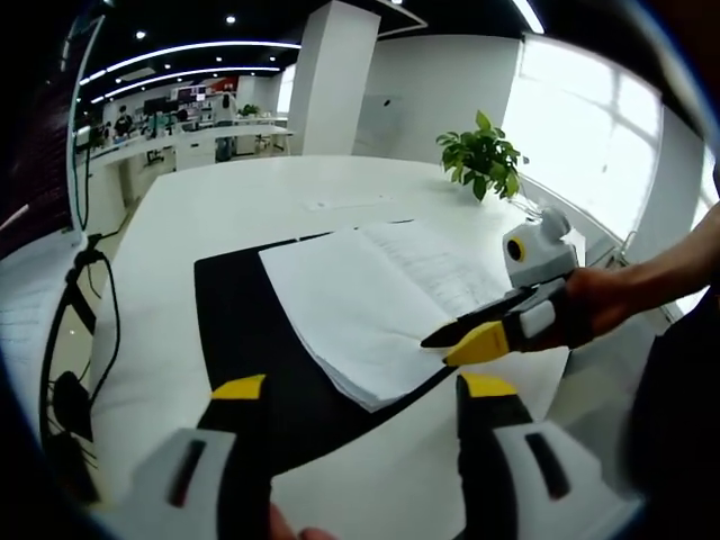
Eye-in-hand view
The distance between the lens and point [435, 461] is 159 mm.
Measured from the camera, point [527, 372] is 252 mm away.
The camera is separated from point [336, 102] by 2351 mm.
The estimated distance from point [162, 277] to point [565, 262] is 516 mm.
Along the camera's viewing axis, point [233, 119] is 3147 mm out.
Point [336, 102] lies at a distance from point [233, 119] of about 2254 mm.
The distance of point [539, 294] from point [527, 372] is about 169 mm.
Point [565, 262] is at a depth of 169 mm.
